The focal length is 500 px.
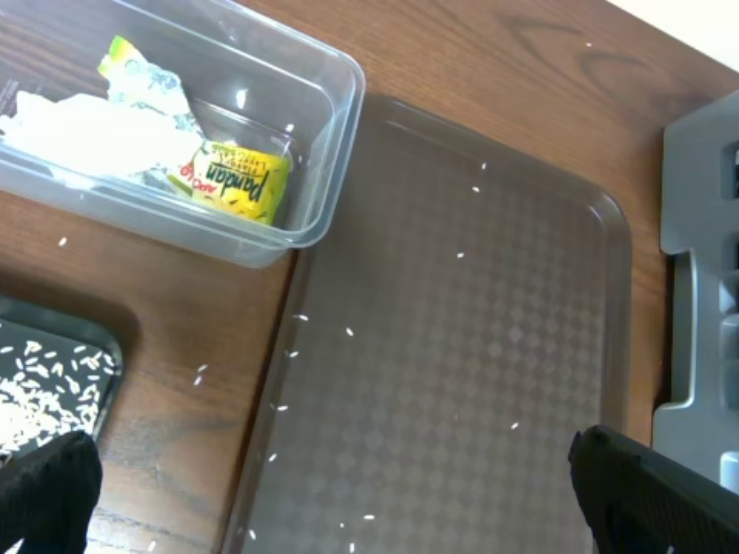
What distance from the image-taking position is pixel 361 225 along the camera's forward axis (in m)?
0.39

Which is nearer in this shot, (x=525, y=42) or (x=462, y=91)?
(x=462, y=91)

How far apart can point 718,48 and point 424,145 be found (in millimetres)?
446

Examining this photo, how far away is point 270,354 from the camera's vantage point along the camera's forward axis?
0.34m

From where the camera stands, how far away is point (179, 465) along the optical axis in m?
0.30

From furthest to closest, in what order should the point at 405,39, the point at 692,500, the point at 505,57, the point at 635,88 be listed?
the point at 635,88, the point at 505,57, the point at 405,39, the point at 692,500

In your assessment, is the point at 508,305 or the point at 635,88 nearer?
the point at 508,305

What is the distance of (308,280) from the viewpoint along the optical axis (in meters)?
0.36

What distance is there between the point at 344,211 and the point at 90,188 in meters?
0.18

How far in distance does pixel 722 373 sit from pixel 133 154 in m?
0.47

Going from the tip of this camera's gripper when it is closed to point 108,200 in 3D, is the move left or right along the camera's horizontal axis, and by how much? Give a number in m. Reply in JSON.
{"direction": "left", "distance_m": 0.147}

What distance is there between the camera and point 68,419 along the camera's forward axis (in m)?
0.28

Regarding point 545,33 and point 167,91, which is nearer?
point 167,91

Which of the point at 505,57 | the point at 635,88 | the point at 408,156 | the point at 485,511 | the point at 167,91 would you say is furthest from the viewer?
the point at 635,88

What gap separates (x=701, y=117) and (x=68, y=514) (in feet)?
2.04

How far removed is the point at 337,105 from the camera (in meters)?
0.33

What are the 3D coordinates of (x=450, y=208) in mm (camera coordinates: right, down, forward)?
(67, -57, 425)

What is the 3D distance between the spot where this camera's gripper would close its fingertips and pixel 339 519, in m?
0.27

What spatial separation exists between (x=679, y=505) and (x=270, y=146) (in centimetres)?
34.6

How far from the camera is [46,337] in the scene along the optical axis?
28.9 centimetres

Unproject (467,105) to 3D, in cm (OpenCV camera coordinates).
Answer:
(8.9, -15.8, 46.7)

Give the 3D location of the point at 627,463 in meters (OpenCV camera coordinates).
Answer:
(0.041, 0.030, 0.081)

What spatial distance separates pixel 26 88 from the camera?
12.72 inches

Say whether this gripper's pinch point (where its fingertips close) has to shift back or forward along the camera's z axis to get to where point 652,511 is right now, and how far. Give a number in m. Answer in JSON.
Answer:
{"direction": "back", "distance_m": 0.020}

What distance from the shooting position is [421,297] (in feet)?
1.29

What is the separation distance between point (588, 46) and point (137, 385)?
0.55m

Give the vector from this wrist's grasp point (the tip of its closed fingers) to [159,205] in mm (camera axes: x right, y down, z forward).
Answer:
(-107, -73, 169)
